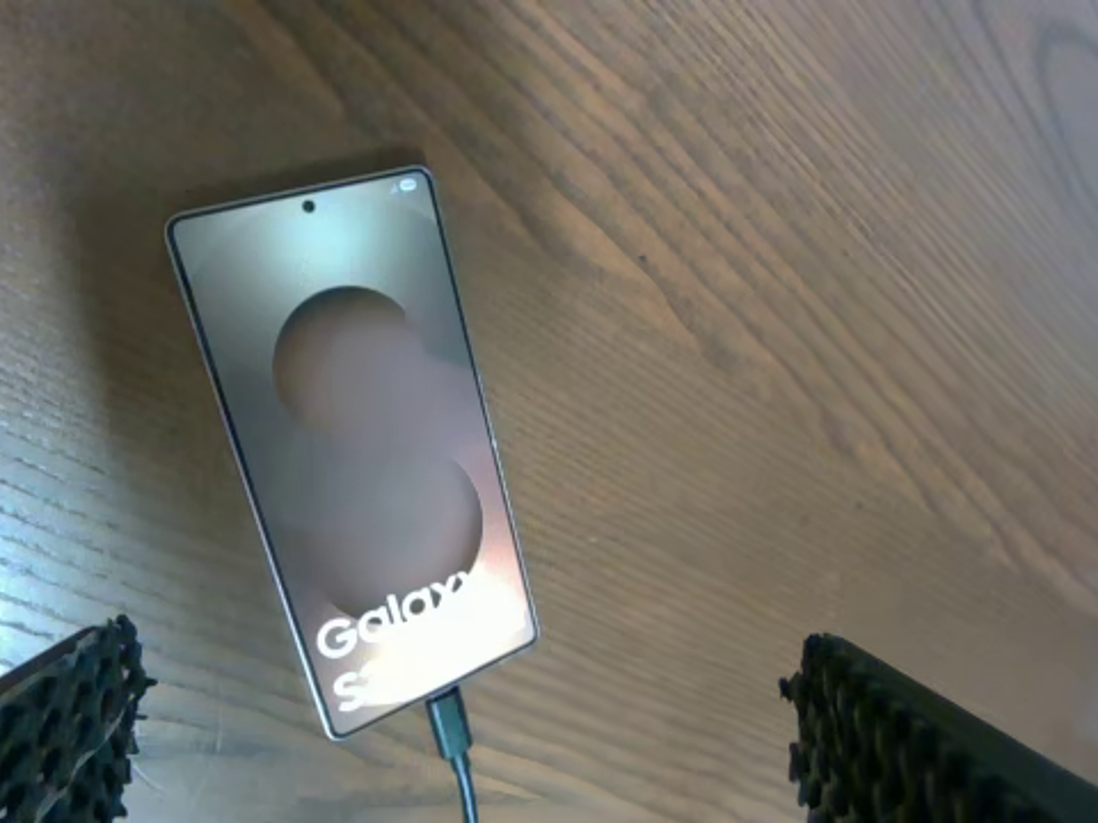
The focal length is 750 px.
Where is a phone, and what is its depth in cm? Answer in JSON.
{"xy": [319, 282], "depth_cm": 20.9}
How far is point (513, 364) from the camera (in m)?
0.25
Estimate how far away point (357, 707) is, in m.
0.23
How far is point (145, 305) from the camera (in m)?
0.20
